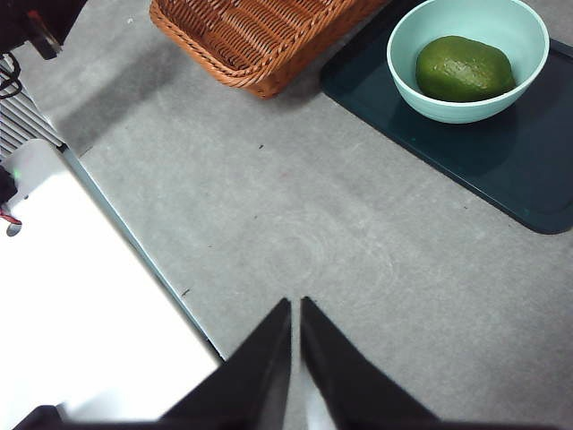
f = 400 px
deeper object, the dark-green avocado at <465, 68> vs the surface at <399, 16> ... the surface at <399, 16>
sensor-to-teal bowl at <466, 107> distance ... 12 in
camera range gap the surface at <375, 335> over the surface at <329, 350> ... 9 in
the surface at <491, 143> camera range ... 14 in
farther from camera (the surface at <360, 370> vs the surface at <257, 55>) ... the surface at <257, 55>
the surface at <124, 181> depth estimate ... 17 in
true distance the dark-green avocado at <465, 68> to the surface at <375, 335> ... 9 in
